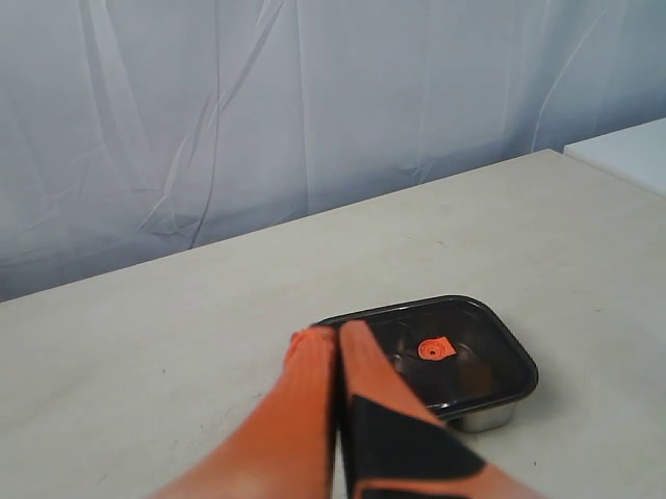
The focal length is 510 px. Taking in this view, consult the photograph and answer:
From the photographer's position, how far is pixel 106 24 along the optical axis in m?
0.674

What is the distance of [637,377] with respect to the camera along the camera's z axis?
0.600 m

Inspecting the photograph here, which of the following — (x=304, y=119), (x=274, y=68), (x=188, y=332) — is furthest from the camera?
(x=304, y=119)

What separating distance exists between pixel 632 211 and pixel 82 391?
35.72 inches

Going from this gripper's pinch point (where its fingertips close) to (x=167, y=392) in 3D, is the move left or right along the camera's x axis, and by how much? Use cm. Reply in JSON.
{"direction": "left", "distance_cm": 18.9}

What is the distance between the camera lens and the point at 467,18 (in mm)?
931

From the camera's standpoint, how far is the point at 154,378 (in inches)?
23.86

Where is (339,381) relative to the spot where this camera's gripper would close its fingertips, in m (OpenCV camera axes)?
(0.000, -0.002, -0.021)

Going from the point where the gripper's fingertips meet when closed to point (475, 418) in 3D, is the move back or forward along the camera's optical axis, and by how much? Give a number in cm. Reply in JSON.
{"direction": "forward", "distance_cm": 38.8}

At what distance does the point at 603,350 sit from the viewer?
2.089 feet

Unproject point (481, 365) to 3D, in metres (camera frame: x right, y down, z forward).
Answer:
(0.166, 0.154, 0.570)

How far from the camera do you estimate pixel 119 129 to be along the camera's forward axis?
0.748m

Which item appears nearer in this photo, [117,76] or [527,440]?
[527,440]

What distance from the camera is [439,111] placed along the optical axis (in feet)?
3.321

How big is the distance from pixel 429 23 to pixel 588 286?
0.508 metres

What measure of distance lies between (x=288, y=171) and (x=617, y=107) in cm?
87.9

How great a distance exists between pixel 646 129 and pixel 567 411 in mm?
917

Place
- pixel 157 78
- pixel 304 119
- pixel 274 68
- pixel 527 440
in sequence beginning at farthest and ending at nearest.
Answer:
pixel 304 119 → pixel 274 68 → pixel 157 78 → pixel 527 440

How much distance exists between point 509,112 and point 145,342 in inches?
33.83

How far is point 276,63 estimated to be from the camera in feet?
2.646

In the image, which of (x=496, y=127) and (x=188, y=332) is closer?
(x=188, y=332)

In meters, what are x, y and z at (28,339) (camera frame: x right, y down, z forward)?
(-0.387, 0.145, 0.663)

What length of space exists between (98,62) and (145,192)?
20.7 centimetres

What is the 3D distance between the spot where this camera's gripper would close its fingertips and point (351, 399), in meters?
0.032

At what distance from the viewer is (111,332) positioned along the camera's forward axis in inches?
26.42

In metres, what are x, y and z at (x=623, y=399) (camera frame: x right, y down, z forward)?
(0.325, 0.193, 0.575)
